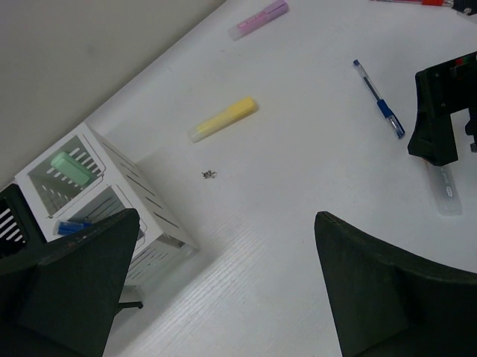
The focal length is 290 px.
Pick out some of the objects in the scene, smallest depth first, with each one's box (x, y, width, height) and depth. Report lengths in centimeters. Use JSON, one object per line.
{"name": "white plastic basket", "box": [16, 123, 182, 162], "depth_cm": 31.9}
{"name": "green highlighter", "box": [51, 152, 46, 34], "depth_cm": 34.9}
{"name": "black plastic basket", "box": [0, 184, 45, 75], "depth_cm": 38.4}
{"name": "blue pen", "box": [353, 60, 52, 79], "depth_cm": 41.6}
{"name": "yellow highlighter", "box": [188, 97, 70, 46], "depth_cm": 45.6}
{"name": "purple highlighter", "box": [229, 0, 60, 41], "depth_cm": 52.3}

